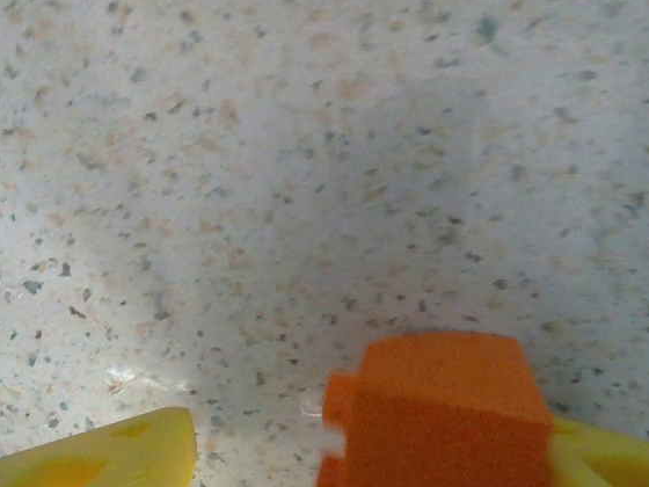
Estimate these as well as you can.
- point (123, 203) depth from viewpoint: 0.098 meters
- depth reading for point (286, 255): 0.095 meters
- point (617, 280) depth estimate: 0.086 meters
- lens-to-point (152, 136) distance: 0.095 meters
